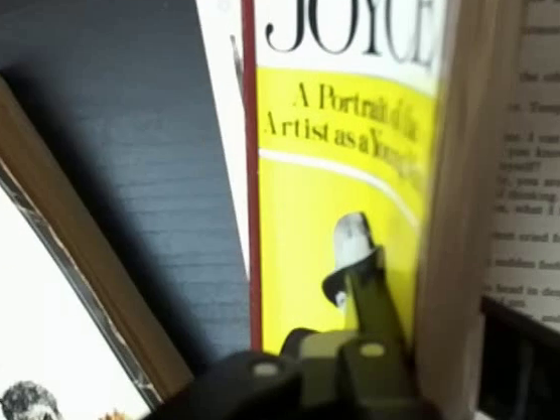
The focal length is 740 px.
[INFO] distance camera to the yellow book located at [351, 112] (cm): 16.1
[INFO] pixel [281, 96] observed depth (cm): 17.0
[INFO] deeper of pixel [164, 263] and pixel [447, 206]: pixel [164, 263]
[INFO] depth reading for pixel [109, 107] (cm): 25.1
